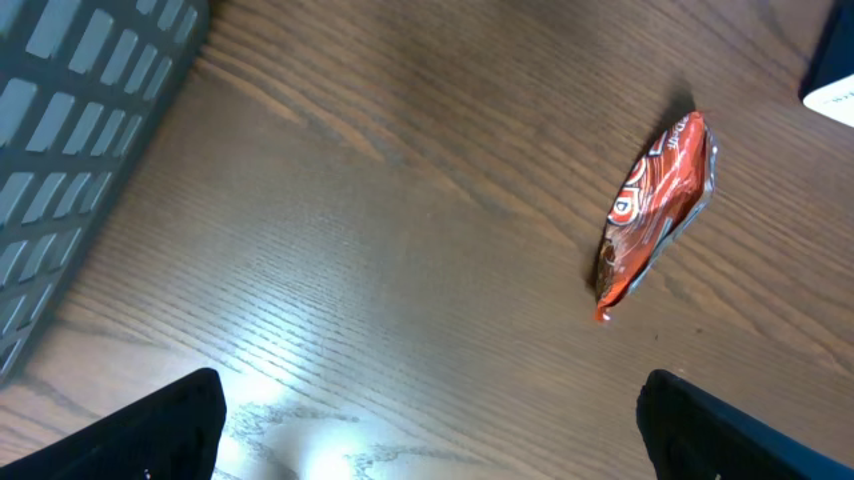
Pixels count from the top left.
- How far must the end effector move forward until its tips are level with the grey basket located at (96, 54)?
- 0.126 m
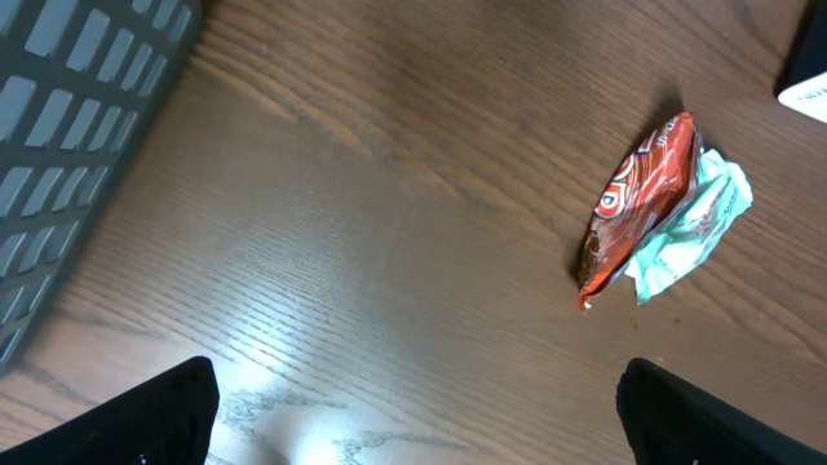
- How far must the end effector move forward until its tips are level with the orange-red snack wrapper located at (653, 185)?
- 0.225 m
